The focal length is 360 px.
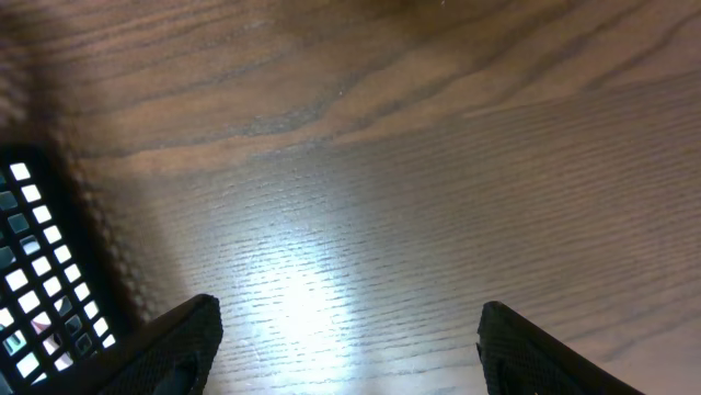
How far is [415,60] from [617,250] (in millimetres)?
169

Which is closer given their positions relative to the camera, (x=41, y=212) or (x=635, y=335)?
(x=41, y=212)

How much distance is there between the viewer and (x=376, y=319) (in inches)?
9.19

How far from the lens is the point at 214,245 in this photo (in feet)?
0.73

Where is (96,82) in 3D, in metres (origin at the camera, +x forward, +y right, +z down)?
(0.198, -0.141, -0.064)

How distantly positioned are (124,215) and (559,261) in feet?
0.89

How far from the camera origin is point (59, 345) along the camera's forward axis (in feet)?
0.59

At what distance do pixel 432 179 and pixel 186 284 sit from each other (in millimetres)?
169

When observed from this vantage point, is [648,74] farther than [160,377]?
Yes

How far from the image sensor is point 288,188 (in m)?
0.21

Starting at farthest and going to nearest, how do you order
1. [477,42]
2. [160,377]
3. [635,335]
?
[635,335] → [477,42] → [160,377]

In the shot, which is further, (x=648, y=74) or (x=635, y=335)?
(x=635, y=335)

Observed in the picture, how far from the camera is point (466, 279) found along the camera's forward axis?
0.22 meters

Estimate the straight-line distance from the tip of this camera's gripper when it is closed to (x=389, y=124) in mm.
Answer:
132

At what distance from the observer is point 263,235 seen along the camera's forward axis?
220 mm

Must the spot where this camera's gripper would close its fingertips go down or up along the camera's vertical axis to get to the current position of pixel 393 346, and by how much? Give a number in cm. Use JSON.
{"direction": "down", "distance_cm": 6.6}

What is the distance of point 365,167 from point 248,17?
10.2 cm

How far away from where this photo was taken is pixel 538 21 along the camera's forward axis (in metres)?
0.18

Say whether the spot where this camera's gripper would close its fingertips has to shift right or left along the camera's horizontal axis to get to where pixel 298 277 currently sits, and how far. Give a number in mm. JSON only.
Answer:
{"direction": "left", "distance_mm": 31}

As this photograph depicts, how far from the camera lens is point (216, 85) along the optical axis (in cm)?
19.7

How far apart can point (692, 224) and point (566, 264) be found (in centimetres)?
7.5

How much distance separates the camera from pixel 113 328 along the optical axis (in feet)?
0.72

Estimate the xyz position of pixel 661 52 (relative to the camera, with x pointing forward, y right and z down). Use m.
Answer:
(0.187, 0.166, -0.076)

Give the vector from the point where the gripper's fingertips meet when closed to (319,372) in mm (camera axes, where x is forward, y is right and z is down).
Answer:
(151, -19, 87)

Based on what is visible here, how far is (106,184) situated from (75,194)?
0.82 inches

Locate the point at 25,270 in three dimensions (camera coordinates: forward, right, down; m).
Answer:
(0.173, -0.158, 0.037)

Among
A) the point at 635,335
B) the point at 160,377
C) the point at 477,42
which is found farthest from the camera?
the point at 635,335
